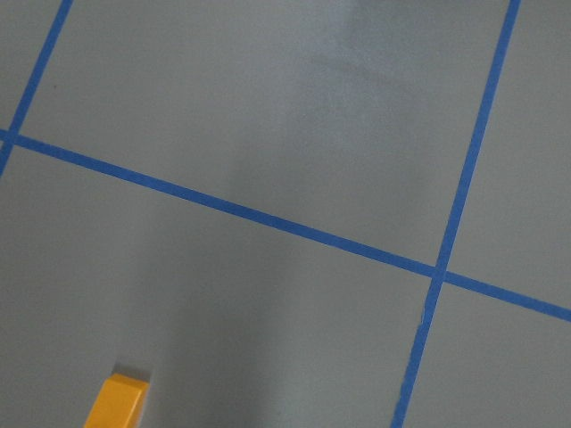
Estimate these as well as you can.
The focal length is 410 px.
Q1. From this vantage point, how far off is the spot at pixel (108, 383)? Tell me briefly.
A1. Its depth is about 32.9 cm.

Q2. distance from camera to the spot at pixel (450, 54)? Tell me briefly.
A2. About 38.1 cm.

Q3. Tell me the distance from the camera to the spot at pixel (103, 100). Tell me briefly.
A3. I'd say 37.5 cm.

Q4. The spot at pixel (136, 127) is how far from the camera? Tell me briefly.
A4. It's 37.2 cm away.

